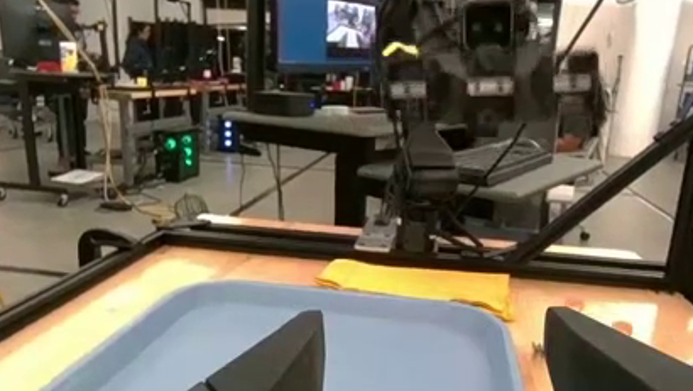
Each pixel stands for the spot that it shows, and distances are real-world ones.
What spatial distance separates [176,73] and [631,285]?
13.695 feet

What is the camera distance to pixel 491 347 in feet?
1.634

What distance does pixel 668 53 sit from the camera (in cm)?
443.3

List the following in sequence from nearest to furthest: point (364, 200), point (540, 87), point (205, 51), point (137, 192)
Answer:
1. point (540, 87)
2. point (364, 200)
3. point (137, 192)
4. point (205, 51)

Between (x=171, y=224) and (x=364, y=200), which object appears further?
(x=364, y=200)

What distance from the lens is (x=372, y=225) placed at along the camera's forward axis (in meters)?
0.825

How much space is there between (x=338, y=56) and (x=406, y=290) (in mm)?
632

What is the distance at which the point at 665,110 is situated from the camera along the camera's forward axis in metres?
4.509

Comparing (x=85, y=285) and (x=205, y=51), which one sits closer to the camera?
(x=85, y=285)

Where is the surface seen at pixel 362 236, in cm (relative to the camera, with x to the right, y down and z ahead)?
(2.4, 5.9, 78.9)

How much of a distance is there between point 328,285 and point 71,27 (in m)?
4.441

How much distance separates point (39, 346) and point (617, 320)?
590mm

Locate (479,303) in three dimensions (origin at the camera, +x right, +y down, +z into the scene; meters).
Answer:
(0.151, 0.123, 0.606)

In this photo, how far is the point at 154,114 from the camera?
3.972 meters

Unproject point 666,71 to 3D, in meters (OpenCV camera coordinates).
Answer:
(2.682, -1.033, 4.463)

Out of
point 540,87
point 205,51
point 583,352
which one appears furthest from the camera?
point 205,51

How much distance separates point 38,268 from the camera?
2.642 m

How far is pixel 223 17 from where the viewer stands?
512.8cm

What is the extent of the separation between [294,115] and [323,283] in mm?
649

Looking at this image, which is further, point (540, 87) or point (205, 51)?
point (205, 51)

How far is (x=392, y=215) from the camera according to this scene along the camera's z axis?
815 millimetres

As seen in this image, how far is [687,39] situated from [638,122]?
0.756 metres

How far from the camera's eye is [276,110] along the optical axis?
3.999 ft
